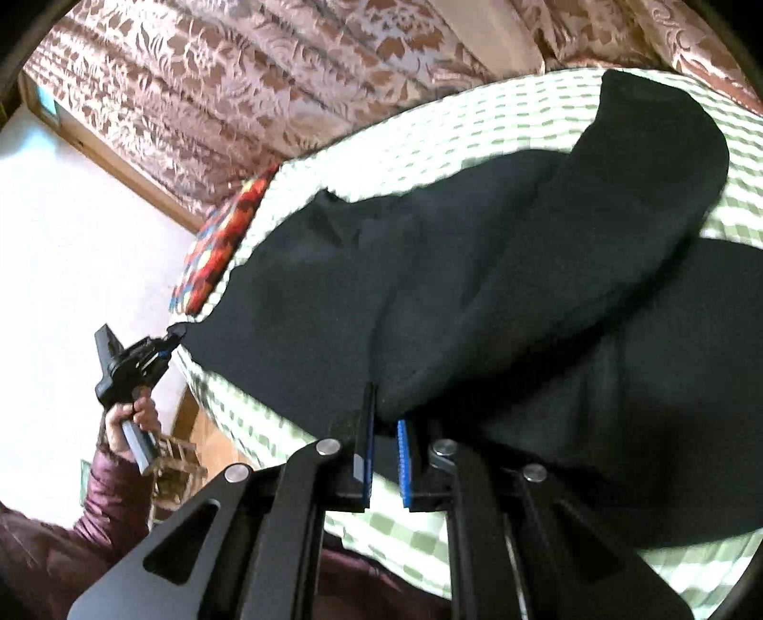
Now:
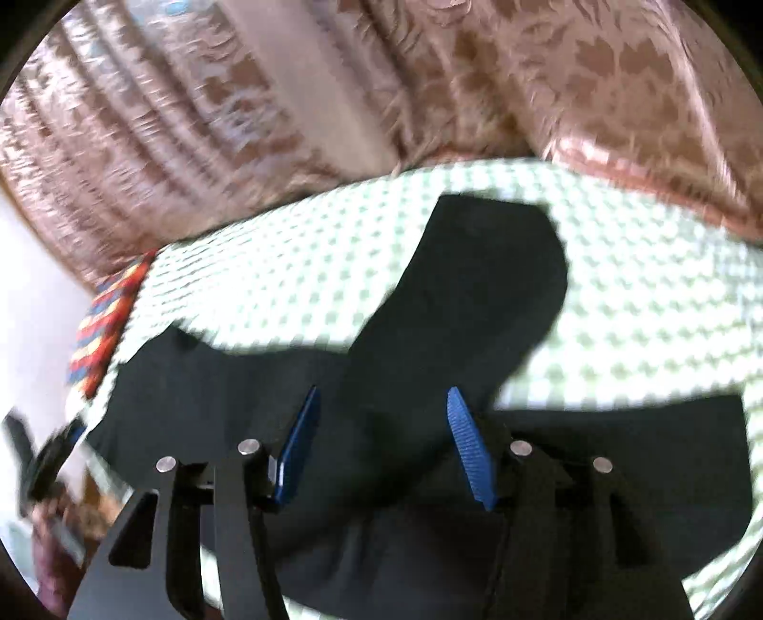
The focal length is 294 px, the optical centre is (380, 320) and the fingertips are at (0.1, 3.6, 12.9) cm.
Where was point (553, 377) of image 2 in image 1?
[738, 225]
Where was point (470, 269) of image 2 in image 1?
[647, 132]
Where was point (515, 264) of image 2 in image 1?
[682, 134]
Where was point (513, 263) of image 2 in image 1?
[681, 133]
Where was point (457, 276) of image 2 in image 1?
[638, 136]
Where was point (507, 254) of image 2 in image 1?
[673, 127]
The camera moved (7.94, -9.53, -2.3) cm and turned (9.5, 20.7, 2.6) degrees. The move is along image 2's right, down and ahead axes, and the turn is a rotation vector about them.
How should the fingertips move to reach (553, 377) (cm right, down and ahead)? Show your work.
In image 1: (738, 225)
Lens distortion: too large to triangulate
Depth ≈ 18.6 cm
Right of the camera ≈ 12.7 cm
Down from the camera ≈ 4.2 cm
Offset = (right, down, depth) - fingertips = (12.7, 4.2, 18.6) - (0.1, 3.6, 12.9) = (12.6, 0.6, 5.7) cm
Between the fingers? no
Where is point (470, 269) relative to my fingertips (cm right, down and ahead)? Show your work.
In image 1: (647, 132)
Lens distortion: too large to triangulate
Depth ≈ 25.2 cm
Right of the camera ≈ 8.0 cm
Down from the camera ≈ -4.6 cm
Offset = (right, down, depth) - fingertips = (8.0, -4.6, 25.2) - (0.1, 3.6, 12.9) = (7.9, -8.2, 12.3) cm
Between the fingers? no
